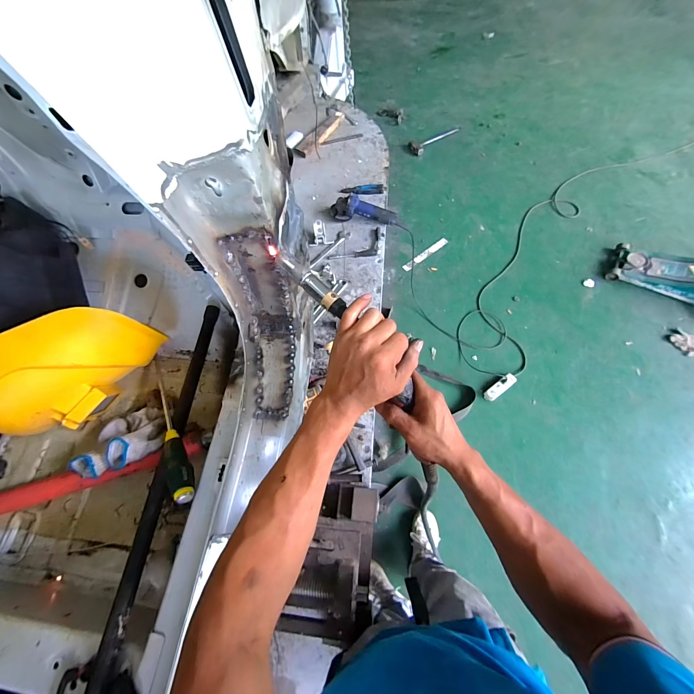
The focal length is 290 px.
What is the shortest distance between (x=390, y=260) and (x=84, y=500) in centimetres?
177.0

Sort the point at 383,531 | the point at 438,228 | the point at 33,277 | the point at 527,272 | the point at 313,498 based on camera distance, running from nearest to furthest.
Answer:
1. the point at 313,498
2. the point at 33,277
3. the point at 383,531
4. the point at 527,272
5. the point at 438,228

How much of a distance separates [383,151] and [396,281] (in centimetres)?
69.6

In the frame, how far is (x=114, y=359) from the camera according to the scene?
1.741 ft

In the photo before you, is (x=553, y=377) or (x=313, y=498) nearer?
(x=313, y=498)

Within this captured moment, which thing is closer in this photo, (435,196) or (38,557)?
(38,557)

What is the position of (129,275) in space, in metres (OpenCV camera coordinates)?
(-0.525, -0.173, 0.710)

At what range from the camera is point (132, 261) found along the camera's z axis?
70.7cm

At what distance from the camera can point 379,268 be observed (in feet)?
3.960

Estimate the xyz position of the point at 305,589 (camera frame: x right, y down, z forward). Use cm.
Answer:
(-7.8, 45.8, 55.5)

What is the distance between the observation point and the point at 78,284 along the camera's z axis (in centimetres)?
64.4

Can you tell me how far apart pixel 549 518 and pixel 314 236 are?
1.555 meters

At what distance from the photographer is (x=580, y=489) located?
1.260m

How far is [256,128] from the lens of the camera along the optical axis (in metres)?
0.278

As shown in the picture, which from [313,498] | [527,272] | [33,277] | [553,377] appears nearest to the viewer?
[313,498]

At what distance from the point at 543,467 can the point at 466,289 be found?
1010 mm

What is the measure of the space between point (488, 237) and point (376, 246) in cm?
112.8

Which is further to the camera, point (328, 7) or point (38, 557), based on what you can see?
point (328, 7)

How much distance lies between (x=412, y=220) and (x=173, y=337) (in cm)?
177.9

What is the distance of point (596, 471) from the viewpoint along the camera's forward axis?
1288mm

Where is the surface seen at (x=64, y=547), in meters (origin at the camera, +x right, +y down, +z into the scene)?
(-0.521, 0.370, 0.543)

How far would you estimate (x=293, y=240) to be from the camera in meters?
0.425

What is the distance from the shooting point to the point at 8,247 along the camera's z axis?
611 millimetres
